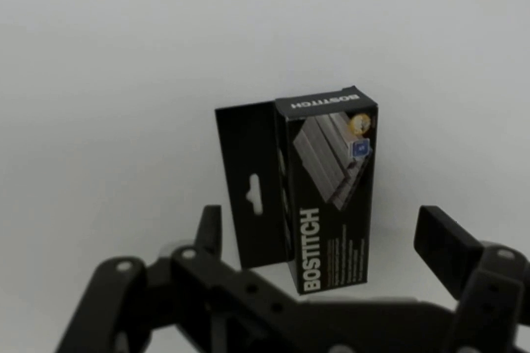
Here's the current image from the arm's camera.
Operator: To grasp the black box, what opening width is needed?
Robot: 78mm.
